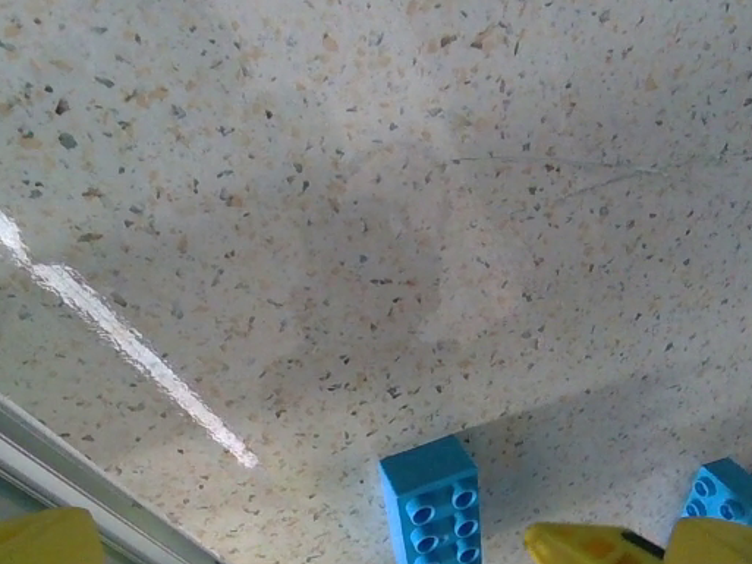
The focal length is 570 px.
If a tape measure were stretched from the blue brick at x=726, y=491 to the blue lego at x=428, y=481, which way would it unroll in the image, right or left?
left

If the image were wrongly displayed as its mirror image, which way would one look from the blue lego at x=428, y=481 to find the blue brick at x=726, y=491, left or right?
left

